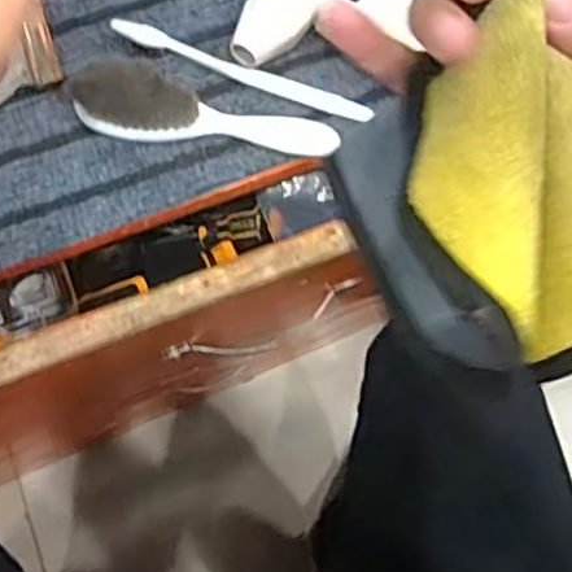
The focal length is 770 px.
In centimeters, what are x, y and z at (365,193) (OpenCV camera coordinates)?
(2.9, -3.5, 29.0)

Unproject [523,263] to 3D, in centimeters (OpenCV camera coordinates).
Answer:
(6.3, -0.8, 21.9)

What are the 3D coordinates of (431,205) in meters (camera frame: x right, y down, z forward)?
(0.041, -0.024, 0.225)

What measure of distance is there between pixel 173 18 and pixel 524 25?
27.7cm

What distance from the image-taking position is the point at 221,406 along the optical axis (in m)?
1.141

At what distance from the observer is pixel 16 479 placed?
3.610ft

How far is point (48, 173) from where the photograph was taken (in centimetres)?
40.3

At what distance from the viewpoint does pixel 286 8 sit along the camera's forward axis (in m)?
0.418

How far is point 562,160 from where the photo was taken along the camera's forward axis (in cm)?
22.6

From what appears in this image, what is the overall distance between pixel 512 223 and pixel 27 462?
1017 mm

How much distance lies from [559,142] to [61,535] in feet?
3.319

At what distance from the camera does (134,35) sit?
0.418 m

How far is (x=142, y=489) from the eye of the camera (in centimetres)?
109.9

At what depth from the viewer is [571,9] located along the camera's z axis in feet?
0.735

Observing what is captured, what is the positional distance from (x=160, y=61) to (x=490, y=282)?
0.904 ft

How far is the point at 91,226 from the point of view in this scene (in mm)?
400

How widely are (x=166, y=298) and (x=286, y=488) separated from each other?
30.91 inches

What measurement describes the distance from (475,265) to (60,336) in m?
0.238
